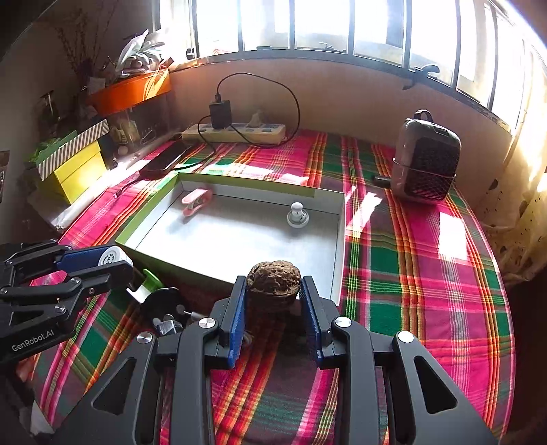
Prompt: Which lies at the greater depth: the point at <98, 303> or the point at <389, 357>? Reply in plain English.
Response: Of the point at <98, 303> and the point at <389, 357>, the more remote from the camera is the point at <98, 303>.

Prompt: I want to know how far the point at <193, 272> is from the camera. A rough figure will do. Reply in plain English.
Response: Along the camera's viewing axis, the point at <193, 272> is 17 centimetres out.

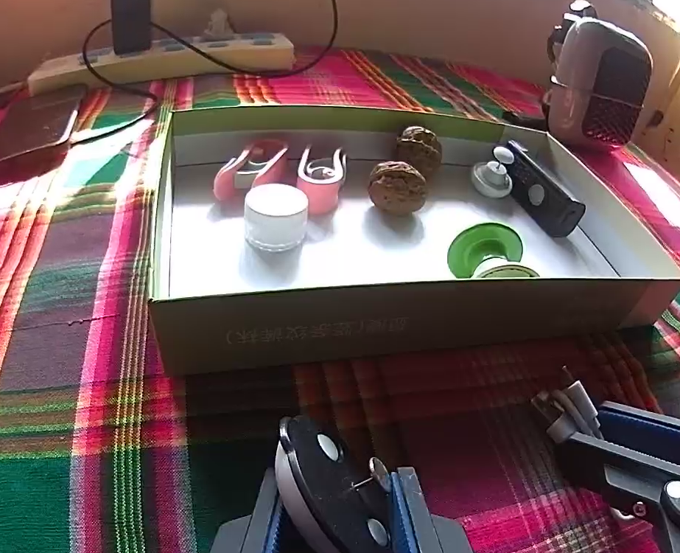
Prompt: Which lies at the greater depth: the point at <367, 65> or the point at <354, 274>? Reply in plain English.
Response: Of the point at <367, 65> and the point at <354, 274>, the more remote from the camera is the point at <367, 65>.

Prompt: I want to know how far the point at <516, 214> is from the camera. A rough figure will do. Reply in plain English.
Response: Along the camera's viewing axis, the point at <516, 214> is 25 centimetres out.

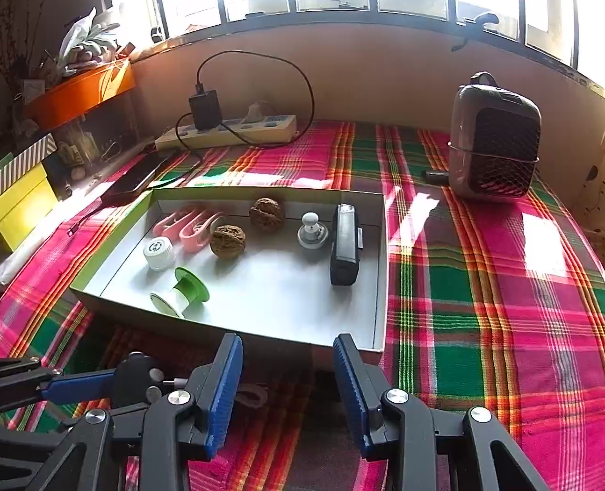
Prompt: Which lies at the greater depth: the point at <76, 174> or the point at <226, 171>? Reply in plain English.
Response: Of the point at <76, 174> and the point at <226, 171>, the more remote from the camera is the point at <76, 174>.

Prompt: I want to know how far the point at <75, 290> is from the camera. A rough figure will do. Reply in plain English.
Response: Along the camera's viewing axis, the point at <75, 290> is 18 centimetres out.

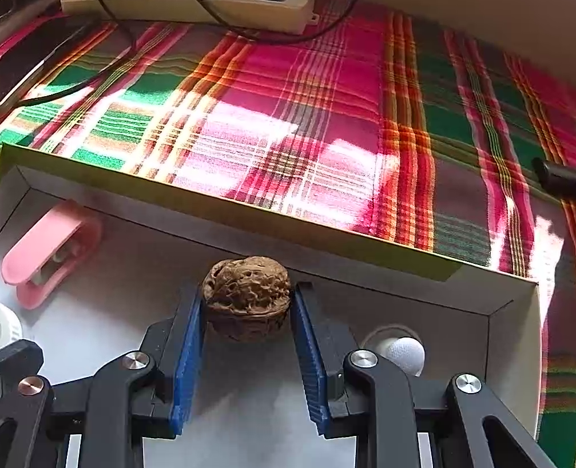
Prompt: Which lies at the greater depth: the point at <164, 443> or the point at <483, 300>? Reply in plain English.
Response: Of the point at <164, 443> and the point at <483, 300>, the more remote from the camera is the point at <483, 300>.

Prompt: I want to know how far the point at <72, 347> is from the camera. A rough figure will do. Reply in plain English.
Response: Along the camera's viewing axis, the point at <72, 347> is 11 centimetres out.

